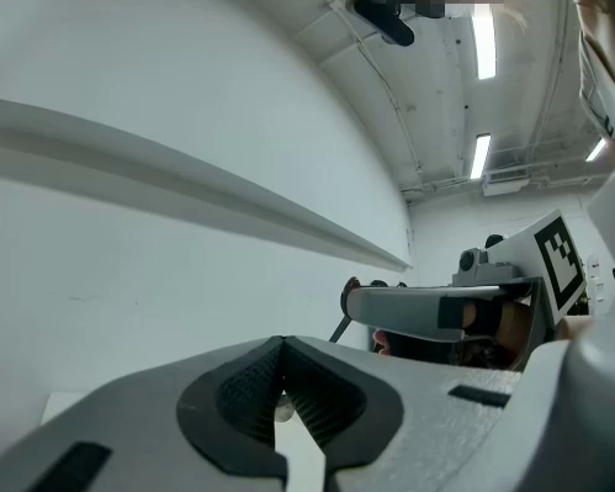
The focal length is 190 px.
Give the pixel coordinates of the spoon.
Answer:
(339, 328)

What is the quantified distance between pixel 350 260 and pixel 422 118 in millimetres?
2552

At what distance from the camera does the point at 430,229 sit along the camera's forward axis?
13.862 feet

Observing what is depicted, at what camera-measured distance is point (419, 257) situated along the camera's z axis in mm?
4270

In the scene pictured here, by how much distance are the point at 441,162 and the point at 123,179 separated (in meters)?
4.577

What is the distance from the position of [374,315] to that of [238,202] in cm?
77.9

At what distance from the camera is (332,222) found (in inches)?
44.49

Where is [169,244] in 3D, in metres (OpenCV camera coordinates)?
(-0.458, -0.004, 0.519)

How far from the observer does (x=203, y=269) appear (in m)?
0.611

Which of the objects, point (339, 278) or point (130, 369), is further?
point (339, 278)

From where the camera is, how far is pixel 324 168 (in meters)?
1.133

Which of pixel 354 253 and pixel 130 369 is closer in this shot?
pixel 130 369

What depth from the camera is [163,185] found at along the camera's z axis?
0.514 m

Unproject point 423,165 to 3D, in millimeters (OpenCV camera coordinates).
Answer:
(2387, -1604, 3402)

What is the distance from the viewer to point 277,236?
3.120 feet

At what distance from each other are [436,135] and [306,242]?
319.7 centimetres

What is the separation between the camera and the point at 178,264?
536mm

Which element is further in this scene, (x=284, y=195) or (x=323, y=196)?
(x=323, y=196)
